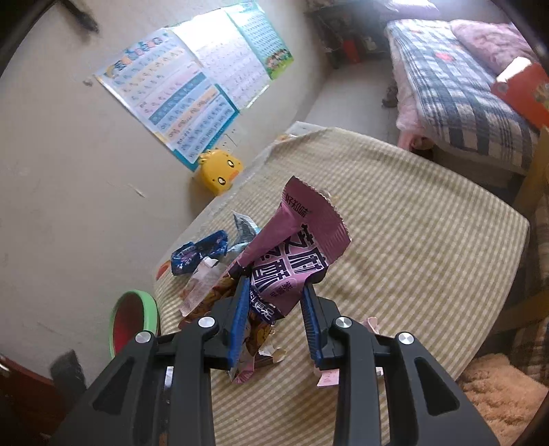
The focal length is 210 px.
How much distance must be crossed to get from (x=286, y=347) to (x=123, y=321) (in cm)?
49.8

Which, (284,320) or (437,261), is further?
(284,320)

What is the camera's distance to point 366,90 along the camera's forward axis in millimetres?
1218

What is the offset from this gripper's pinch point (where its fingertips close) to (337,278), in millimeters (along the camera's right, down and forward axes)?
(76, 23, 121)

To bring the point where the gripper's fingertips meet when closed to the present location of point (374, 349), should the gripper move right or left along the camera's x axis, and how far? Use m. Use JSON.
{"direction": "right", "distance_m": 0.036}

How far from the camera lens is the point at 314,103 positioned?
4.643ft

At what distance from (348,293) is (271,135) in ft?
3.51

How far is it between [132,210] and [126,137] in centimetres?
25.1

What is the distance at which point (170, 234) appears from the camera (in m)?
0.72

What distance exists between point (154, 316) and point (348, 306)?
0.37 meters

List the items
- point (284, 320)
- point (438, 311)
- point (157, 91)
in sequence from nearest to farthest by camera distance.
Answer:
point (438, 311)
point (284, 320)
point (157, 91)

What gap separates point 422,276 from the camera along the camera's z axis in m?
0.20

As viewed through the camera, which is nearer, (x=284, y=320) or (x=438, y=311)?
(x=438, y=311)

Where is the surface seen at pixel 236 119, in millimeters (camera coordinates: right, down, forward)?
(-181, -531, 890)

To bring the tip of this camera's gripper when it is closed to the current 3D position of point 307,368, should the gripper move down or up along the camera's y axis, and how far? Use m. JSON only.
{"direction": "down", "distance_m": 0.124}

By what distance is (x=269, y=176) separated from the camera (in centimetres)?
41.5

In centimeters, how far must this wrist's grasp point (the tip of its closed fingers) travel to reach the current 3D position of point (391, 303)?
15.5

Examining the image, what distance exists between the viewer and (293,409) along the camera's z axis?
0.18 metres

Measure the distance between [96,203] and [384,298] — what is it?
75.4 cm

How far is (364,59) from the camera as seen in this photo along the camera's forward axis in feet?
5.02

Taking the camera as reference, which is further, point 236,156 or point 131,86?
point 236,156

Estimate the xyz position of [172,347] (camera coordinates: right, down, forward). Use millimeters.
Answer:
(-40, 45, 66)

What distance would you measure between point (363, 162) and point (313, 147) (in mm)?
117

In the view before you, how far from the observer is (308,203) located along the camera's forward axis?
122 mm

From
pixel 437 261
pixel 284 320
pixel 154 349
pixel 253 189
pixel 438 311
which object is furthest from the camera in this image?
pixel 253 189

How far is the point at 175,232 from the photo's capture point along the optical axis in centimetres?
74.0

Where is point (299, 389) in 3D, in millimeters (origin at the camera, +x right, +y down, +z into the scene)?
(28, 187, 196)
